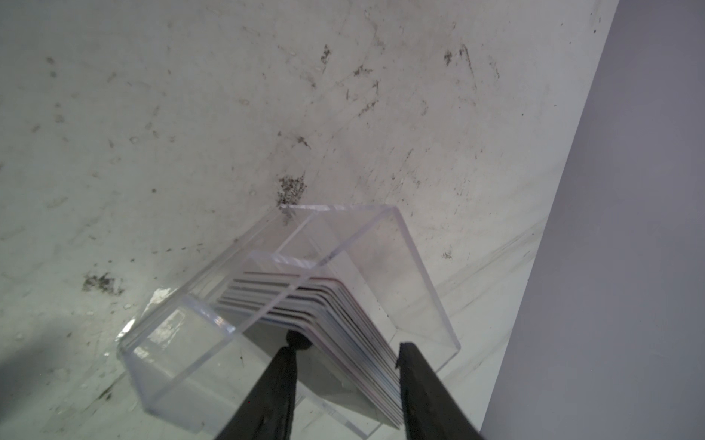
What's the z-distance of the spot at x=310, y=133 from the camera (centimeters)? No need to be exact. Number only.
13
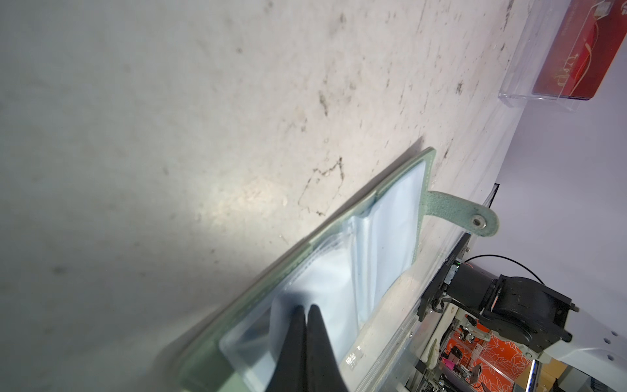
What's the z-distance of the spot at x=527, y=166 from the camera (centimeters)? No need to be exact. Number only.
51
